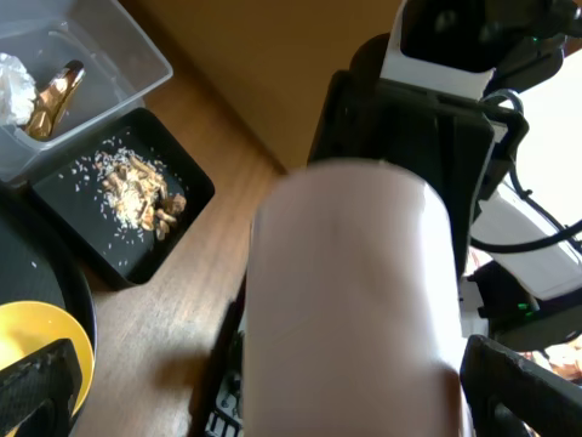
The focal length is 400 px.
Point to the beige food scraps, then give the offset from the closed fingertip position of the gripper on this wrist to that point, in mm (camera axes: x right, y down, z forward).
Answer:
[141,200], offset (-219, -60, 485)

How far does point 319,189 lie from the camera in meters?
0.111

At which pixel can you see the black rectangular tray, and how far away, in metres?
(193, 182), 0.686 metres

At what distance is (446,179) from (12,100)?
48.5 centimetres

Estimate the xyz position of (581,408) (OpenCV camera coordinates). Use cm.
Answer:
(4.5, 3.0, 6.3)

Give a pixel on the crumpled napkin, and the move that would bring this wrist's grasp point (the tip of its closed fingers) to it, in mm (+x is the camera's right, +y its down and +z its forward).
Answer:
(3, 83), offset (-328, -190, 341)

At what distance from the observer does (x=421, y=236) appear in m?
0.108

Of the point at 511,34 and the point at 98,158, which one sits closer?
the point at 511,34

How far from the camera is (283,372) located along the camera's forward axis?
9.5cm

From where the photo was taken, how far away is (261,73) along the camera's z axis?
889 mm

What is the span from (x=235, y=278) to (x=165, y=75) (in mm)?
355

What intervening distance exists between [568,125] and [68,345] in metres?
2.873

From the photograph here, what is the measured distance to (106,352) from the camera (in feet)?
1.465

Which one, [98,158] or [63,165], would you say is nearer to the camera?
[63,165]

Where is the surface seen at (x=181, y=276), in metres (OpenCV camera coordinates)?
(-0.167, 0.087, 0.591)

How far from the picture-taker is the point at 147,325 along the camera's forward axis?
0.506 metres

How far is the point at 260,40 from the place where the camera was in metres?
0.846

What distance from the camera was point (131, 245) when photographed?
0.541 metres

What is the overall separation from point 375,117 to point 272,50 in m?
0.741

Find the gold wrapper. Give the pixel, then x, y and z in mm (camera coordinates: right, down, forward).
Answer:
[60, 90], at (-318, -176, 524)

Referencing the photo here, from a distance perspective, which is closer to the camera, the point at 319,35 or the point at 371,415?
the point at 371,415
